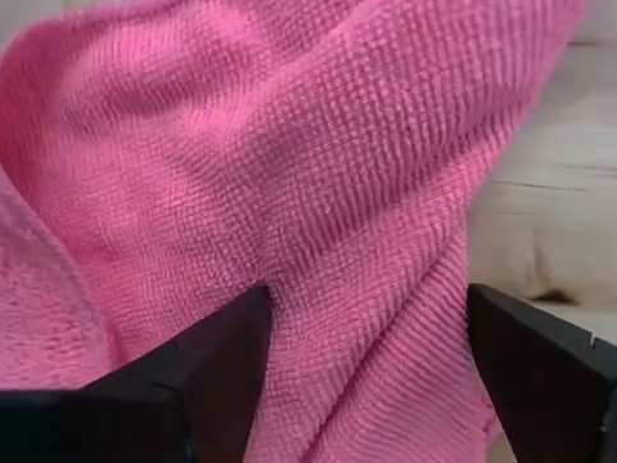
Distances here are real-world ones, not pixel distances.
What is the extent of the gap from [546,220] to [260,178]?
7.5 centimetres

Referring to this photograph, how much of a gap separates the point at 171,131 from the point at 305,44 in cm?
4.1

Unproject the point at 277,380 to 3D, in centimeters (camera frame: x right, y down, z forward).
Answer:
(-0.8, 3.8, 10.8)

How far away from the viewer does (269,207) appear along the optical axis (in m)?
0.104

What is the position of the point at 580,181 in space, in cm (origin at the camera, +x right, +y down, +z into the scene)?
(7.0, -1.3, 10.3)

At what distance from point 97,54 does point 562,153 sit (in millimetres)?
122

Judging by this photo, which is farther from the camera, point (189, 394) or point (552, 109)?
point (552, 109)

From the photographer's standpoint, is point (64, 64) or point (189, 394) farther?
point (64, 64)

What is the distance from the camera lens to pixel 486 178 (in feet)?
0.350

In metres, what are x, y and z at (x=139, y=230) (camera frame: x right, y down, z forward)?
(-0.045, 0.000, 0.115)

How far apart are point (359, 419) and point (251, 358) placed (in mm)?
38

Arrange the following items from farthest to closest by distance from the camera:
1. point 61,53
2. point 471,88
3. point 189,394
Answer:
1. point 61,53
2. point 471,88
3. point 189,394

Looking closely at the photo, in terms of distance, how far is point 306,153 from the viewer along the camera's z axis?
3.80 inches

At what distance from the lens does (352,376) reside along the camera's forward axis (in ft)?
0.356

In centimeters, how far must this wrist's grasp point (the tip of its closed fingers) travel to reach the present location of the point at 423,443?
3.9

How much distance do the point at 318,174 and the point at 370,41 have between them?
0.100 ft

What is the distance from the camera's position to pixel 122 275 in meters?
0.118

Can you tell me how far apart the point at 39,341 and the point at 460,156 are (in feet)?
0.403

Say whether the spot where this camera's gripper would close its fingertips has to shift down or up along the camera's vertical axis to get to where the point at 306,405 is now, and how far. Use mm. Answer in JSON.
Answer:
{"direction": "down", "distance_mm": 26}

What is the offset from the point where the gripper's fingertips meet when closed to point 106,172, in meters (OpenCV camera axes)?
(-0.072, -0.035, 0.009)

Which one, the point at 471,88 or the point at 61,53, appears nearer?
the point at 471,88

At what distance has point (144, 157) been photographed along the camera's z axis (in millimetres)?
114

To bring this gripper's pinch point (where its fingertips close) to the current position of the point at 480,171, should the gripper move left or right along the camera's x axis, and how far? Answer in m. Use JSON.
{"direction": "right", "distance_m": 0.023}

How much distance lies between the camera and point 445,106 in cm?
9.0

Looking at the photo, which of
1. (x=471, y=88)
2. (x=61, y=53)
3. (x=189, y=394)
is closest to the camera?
(x=189, y=394)

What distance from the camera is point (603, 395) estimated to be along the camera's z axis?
58 millimetres

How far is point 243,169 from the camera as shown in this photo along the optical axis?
0.102 metres
